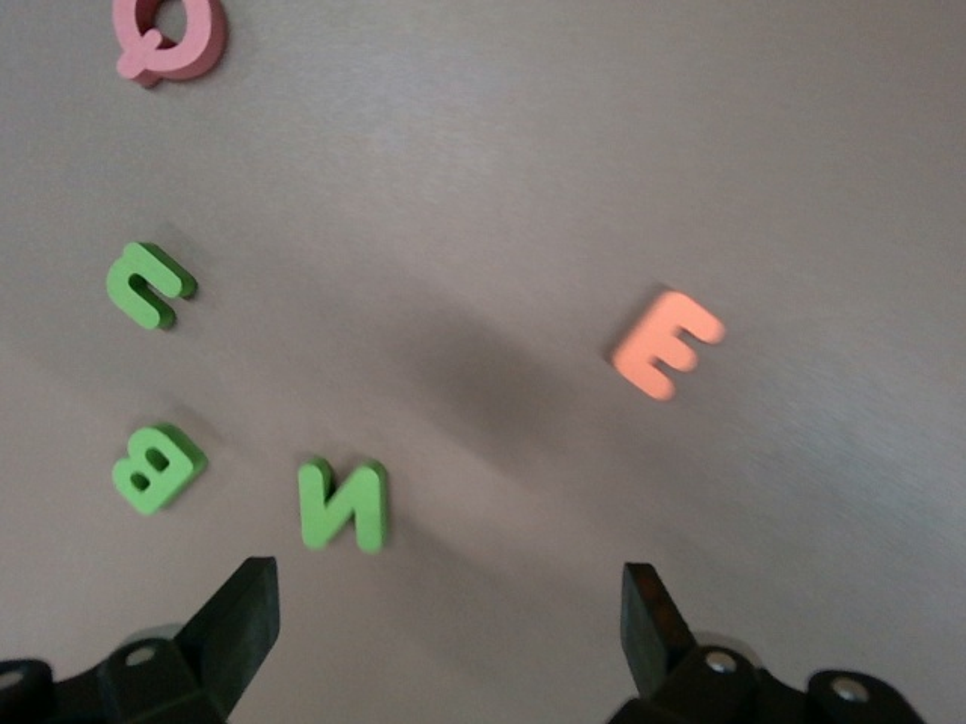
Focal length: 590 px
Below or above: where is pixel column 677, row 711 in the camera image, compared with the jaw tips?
Below.
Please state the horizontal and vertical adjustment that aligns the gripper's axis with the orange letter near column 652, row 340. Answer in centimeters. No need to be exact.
Right: 6 cm and up: 7 cm.
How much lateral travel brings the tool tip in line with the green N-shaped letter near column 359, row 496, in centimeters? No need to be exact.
Left: 4 cm.
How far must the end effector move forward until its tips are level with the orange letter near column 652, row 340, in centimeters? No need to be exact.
3 cm.
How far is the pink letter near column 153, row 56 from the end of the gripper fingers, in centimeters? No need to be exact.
19 cm.
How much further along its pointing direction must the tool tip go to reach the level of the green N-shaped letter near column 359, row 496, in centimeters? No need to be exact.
4 cm.
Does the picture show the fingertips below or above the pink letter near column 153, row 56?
Below.
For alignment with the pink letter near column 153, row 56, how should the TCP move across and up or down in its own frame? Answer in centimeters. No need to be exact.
Left: 10 cm and up: 16 cm.
